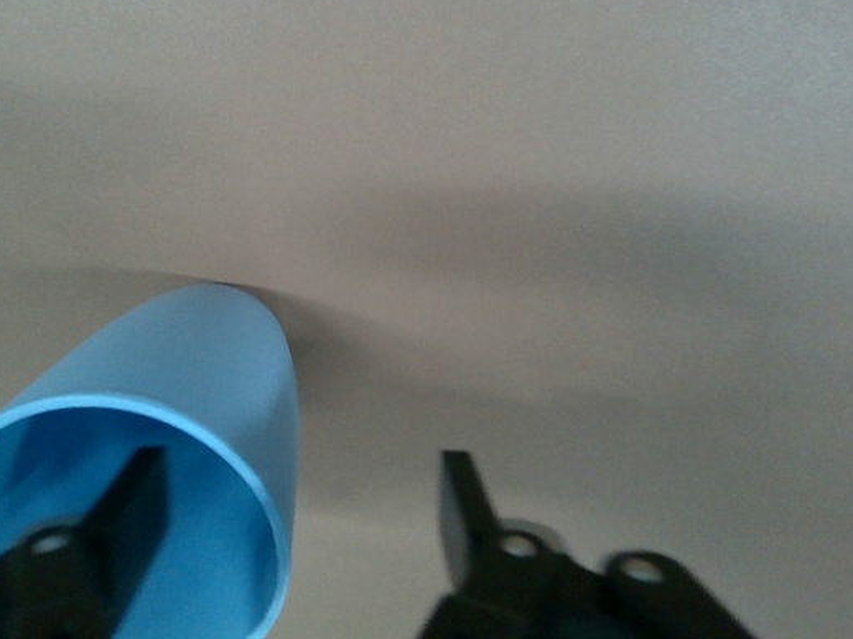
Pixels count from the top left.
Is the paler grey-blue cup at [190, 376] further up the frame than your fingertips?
Yes
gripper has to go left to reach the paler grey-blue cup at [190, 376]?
Yes
